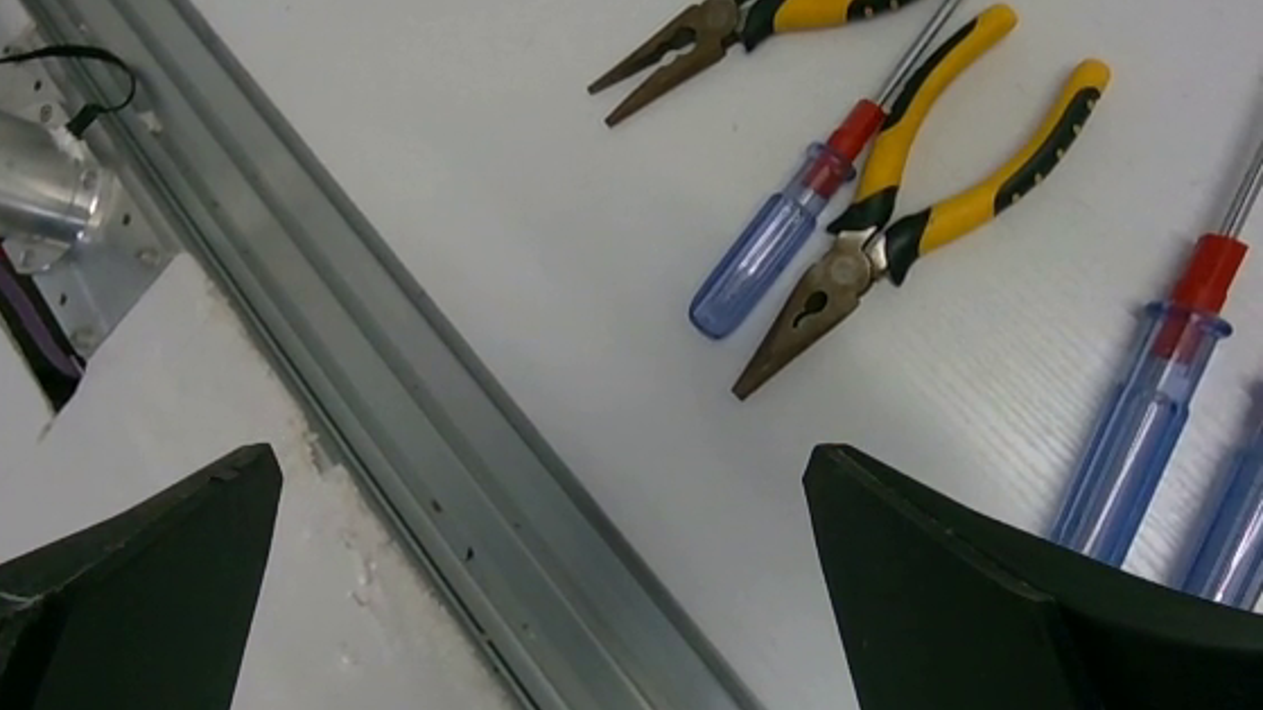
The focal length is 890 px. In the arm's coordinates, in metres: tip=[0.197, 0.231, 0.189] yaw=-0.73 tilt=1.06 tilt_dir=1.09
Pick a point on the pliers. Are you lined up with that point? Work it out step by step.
Pliers: pixel (712, 26)
Spot straight below the gripper: (767, 470)
Gap right in the picture ≈ -0.009 m
Gap up in the picture ≈ 0.174 m
Picture right, in the arm's axes = (cos(yaw), sin(yaw)) = (cos(-0.73), sin(-0.73)) = (0.745, -0.667)
Picture up, in the arm's axes = (-sin(yaw), cos(yaw)) = (0.667, 0.745)
Move = gap right × picture right + gap up × picture up = -0.009 × (0.745, -0.667) + 0.174 × (0.667, 0.745) = (0.109, 0.136) m
New position = tip + move = (0.197, 0.231) + (0.109, 0.136) = (0.306, 0.367) m
Distance to move = √(0.109² + 0.136²) = 0.174 m
Lined up (within 0.02 m)? 0.174 ≥ 0.02, so no
